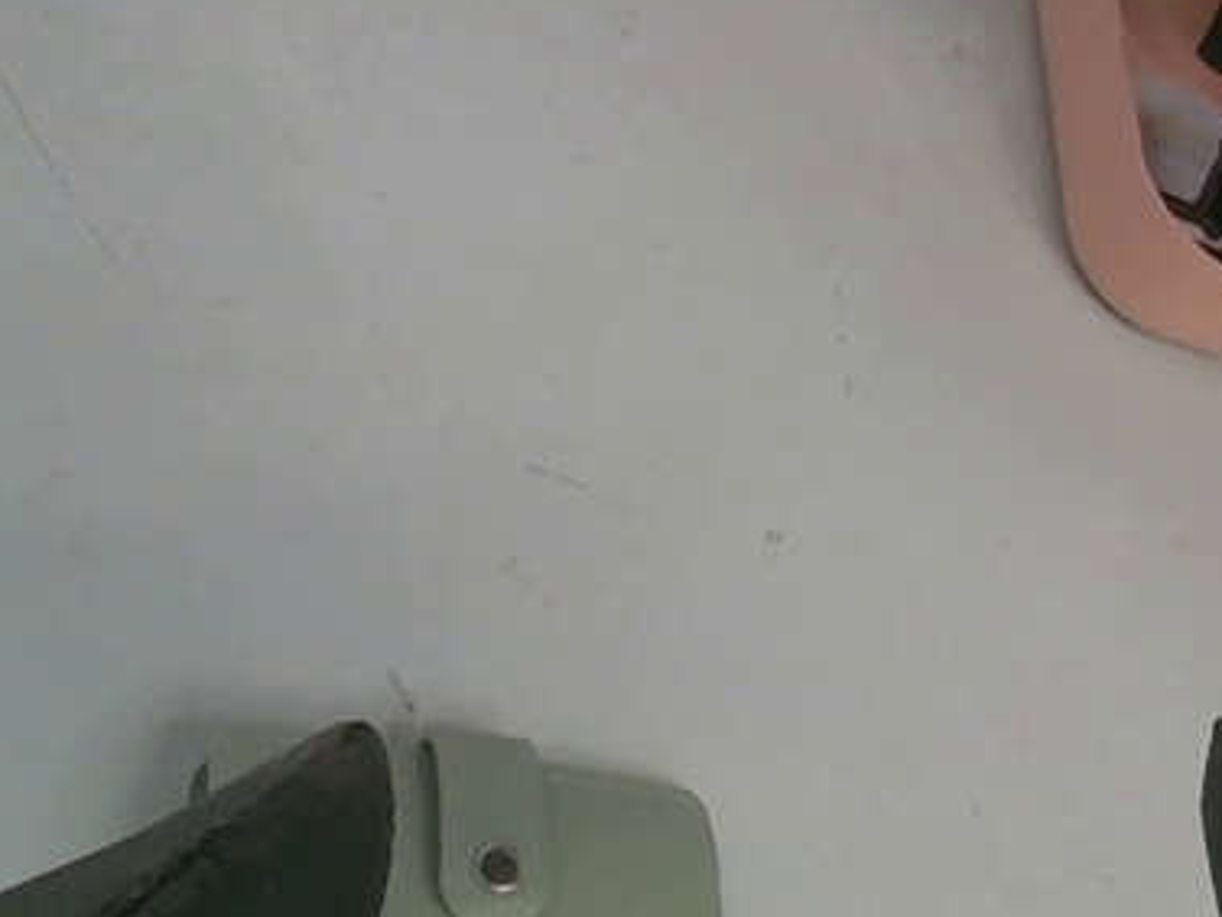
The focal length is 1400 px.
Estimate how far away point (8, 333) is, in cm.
28.5
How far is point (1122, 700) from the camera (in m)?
0.395
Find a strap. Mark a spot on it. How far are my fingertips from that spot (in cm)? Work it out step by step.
Where the fingertips would meet: at (795, 754), depth ≈ 14.9 cm
Strap: at (482, 769), depth ≈ 28.4 cm
Forward = object depth − fingertip depth = 28.4 − 14.9 = 13.5 cm
Right of the fingertips ≈ -6.5 cm
Down from the fingertips ≈ 1.9 cm
Distance = √(forward² + right² + down²) = √(13.5² + (-6.5)² + 1.9²) = 15.1 cm
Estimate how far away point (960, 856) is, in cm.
34.8
